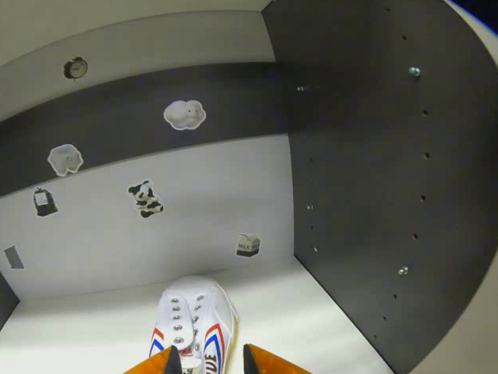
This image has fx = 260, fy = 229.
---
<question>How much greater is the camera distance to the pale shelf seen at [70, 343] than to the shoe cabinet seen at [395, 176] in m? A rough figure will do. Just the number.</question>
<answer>0.03</answer>
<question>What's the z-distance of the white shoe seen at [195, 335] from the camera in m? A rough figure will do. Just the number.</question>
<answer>0.20</answer>
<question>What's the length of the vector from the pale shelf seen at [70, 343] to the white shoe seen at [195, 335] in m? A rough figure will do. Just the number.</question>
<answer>0.19</answer>
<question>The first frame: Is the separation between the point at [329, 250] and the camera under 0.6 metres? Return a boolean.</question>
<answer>True</answer>
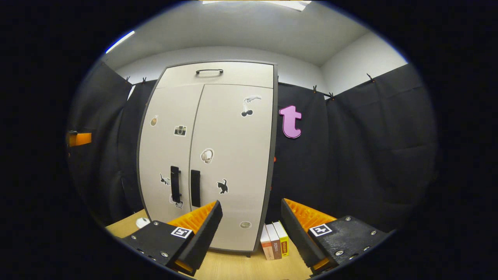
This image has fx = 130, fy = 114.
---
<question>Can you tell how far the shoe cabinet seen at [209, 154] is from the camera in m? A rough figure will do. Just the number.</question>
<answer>0.39</answer>
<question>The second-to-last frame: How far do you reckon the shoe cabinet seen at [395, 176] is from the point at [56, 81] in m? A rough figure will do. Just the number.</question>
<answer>0.40</answer>
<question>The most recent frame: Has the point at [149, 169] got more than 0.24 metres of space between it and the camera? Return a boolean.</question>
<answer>True</answer>
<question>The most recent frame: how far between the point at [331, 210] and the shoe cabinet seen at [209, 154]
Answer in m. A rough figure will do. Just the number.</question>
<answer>1.05</answer>
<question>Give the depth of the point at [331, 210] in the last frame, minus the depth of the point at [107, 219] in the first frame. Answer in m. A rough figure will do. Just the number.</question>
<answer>0.42</answer>
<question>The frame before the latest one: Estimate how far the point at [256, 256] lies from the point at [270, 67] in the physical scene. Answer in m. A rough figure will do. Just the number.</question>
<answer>0.33</answer>
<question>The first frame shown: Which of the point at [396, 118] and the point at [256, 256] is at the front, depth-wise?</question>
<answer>point at [396, 118]</answer>
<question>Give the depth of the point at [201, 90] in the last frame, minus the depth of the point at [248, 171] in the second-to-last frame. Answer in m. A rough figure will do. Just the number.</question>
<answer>0.06</answer>
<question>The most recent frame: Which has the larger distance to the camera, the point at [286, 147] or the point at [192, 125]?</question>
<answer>point at [286, 147]</answer>
